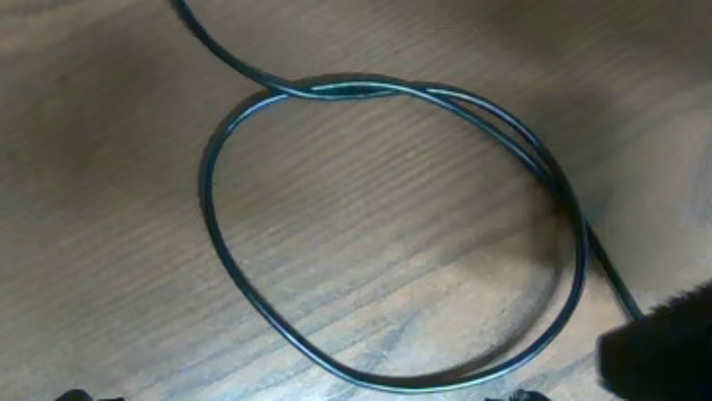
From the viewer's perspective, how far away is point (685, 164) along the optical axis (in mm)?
313

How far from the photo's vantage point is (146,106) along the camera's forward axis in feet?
0.87

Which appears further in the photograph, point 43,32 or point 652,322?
point 43,32

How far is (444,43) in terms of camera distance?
11.72 inches

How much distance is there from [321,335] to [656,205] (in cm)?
16.9

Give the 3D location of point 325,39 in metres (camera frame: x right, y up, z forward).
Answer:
(-0.014, 0.073, 0.286)

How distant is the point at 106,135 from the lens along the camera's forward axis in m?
0.26

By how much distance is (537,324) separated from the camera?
28.6 cm

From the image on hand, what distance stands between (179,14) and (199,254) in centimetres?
10.6

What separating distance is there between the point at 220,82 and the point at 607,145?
0.18 metres

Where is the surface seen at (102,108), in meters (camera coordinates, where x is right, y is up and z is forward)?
(-0.108, 0.039, 0.261)

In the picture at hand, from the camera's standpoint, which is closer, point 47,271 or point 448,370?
point 47,271

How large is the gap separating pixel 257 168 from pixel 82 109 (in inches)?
3.07

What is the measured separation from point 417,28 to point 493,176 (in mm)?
77

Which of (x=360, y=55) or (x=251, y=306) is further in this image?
(x=360, y=55)

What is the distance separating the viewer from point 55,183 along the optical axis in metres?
0.25

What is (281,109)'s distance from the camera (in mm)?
277

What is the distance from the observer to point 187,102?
26.9 centimetres

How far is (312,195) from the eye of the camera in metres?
0.27

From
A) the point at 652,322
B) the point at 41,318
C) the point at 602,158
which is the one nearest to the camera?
the point at 652,322

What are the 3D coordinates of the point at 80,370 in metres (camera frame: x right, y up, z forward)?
(-0.110, -0.068, 0.243)

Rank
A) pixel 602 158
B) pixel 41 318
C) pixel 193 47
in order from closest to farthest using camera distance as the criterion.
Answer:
pixel 41 318 → pixel 193 47 → pixel 602 158

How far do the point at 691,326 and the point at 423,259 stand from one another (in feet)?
0.39
